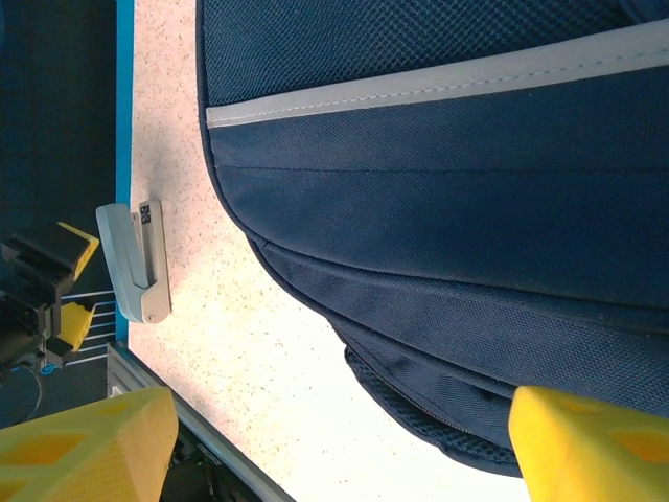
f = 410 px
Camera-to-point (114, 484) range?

Roughly 7.0 centimeters from the viewpoint.

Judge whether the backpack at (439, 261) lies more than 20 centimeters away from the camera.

no

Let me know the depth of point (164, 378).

54.1 centimeters from the camera.

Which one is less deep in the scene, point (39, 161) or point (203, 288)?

Pretty sure it's point (203, 288).

